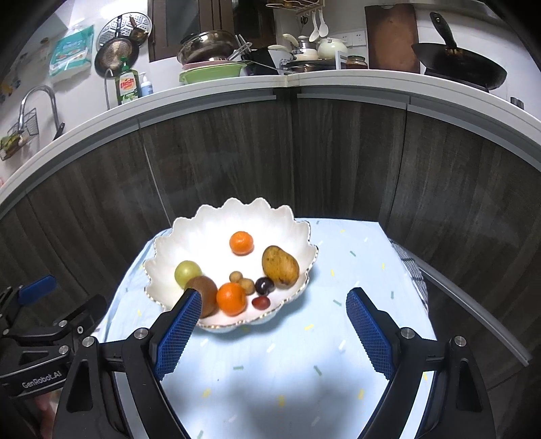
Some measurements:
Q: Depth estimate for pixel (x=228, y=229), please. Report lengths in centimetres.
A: The distance between the lens and pixel (x=228, y=229) is 42.2 centimetres.
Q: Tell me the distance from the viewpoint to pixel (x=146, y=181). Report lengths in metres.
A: The distance from the camera to pixel (x=146, y=181) is 0.457 metres.
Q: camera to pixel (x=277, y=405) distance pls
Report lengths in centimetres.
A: The camera sees pixel (x=277, y=405) at a depth of 18.3 centimetres.
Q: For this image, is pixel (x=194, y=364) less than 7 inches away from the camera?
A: No
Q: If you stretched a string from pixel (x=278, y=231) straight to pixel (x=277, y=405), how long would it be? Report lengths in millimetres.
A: The distance separating pixel (x=278, y=231) and pixel (x=277, y=405) is roughly 295 millimetres.
